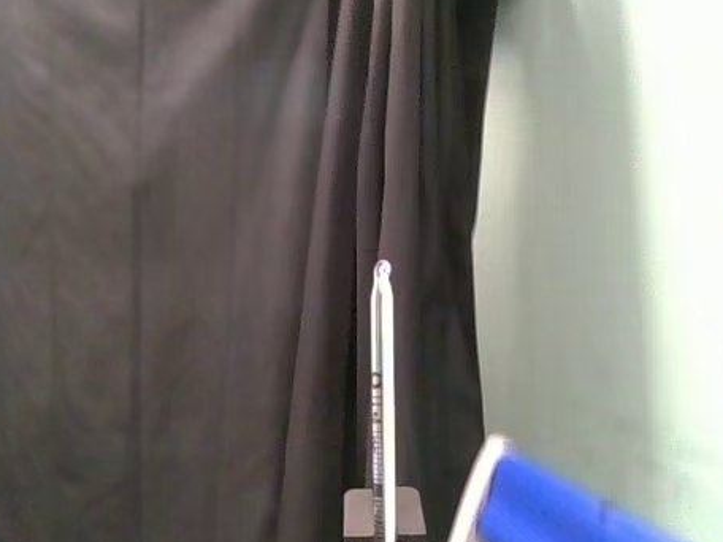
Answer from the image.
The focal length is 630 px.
1. How far into the scene is the surface at x=368, y=99, counting from the camera in cm?
103.1 cm
2. Looking at this photo, what's the depth of the surface at x=394, y=68 in cm?
99.8 cm
3. Estimate the camera's range to the surface at x=566, y=130. Measure in cm.
109.4 cm
